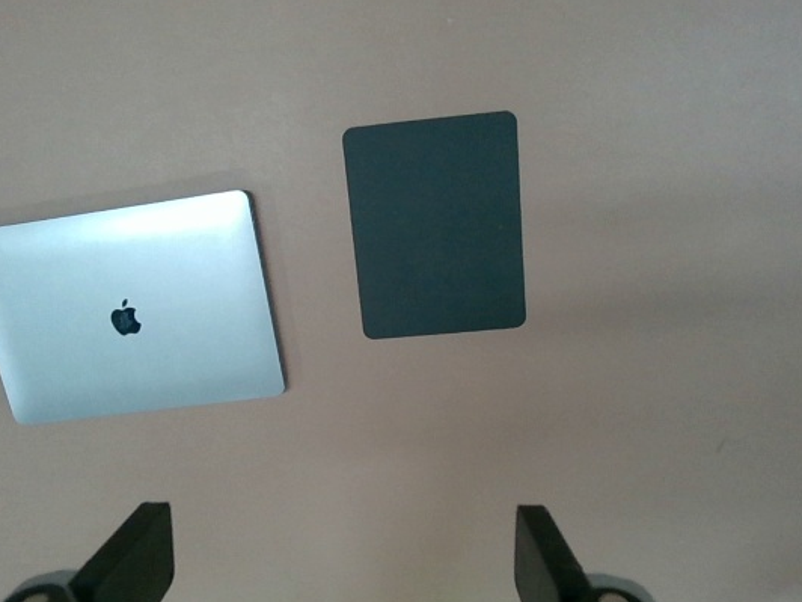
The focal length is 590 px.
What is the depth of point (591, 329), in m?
0.589
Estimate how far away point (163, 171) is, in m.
0.571
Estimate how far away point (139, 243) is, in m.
0.582
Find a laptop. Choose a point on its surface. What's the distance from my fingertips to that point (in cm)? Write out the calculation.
Where the fingertips would meet: pixel (343, 535), depth ~ 16.4 cm
Laptop: pixel (128, 308), depth ~ 59.8 cm
Forward = object depth - fingertip depth = 59.8 - 16.4 = 43.4 cm
Right of the fingertips ~ -24.8 cm
Down from the fingertips ~ -6.8 cm
Total distance = sqrt(forward**2 + right**2 + down**2) = sqrt(43.4**2 + (-24.8)**2 + (-6.8)**2) = 50.4 cm
